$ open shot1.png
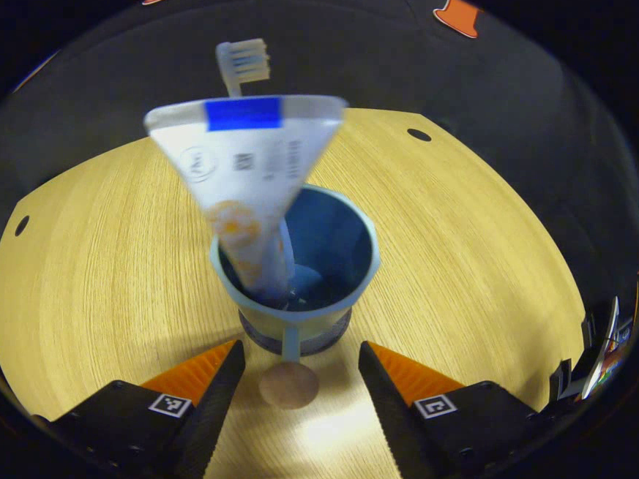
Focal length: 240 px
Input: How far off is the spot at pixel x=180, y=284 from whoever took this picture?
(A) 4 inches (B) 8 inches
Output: B
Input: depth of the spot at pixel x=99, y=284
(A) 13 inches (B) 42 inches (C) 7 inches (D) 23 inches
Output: C
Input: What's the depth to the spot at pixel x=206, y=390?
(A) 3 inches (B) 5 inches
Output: A
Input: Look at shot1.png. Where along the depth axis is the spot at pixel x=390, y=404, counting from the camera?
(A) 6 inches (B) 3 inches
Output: B
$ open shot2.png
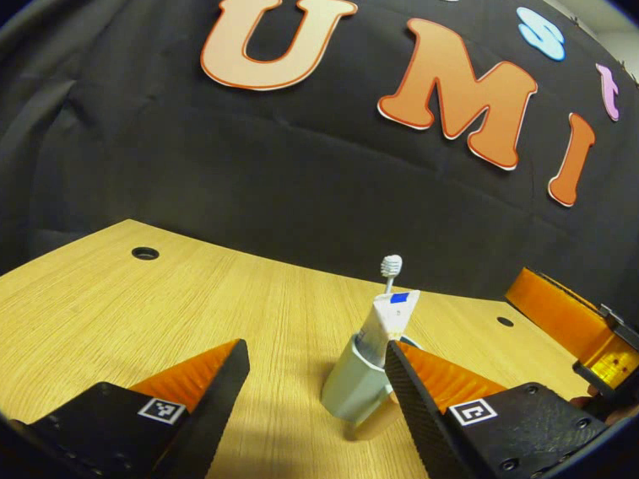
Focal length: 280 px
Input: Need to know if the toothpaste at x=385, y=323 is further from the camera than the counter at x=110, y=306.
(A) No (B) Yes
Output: A
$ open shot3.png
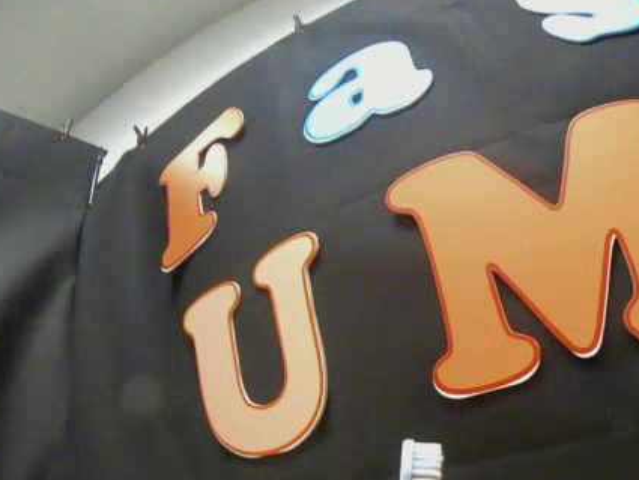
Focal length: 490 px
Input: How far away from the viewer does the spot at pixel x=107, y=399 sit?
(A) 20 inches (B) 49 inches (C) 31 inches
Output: C
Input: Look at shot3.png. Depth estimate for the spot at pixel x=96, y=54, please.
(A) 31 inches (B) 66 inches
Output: B
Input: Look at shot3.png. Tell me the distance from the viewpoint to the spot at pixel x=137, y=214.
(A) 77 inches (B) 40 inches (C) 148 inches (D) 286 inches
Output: B
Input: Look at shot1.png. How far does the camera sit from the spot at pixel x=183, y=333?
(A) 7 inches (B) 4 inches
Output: A
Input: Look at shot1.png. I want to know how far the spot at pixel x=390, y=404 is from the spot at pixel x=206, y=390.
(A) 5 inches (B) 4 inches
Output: B
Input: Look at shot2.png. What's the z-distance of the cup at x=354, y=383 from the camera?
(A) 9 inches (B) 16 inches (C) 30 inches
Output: A
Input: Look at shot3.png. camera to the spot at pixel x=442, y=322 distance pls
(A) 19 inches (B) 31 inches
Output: A
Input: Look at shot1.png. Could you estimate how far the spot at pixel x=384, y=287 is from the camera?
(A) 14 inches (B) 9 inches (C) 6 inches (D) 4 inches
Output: B
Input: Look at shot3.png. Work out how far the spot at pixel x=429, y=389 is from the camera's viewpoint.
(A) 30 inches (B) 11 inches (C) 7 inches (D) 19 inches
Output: D
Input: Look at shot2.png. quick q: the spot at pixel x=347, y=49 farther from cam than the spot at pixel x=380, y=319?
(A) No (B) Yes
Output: B
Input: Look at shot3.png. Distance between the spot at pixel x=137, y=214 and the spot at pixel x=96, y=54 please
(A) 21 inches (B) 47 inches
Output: B
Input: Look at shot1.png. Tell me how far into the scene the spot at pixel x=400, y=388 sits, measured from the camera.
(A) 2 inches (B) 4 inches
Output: B
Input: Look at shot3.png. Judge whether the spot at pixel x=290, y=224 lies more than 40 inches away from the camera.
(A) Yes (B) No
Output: B
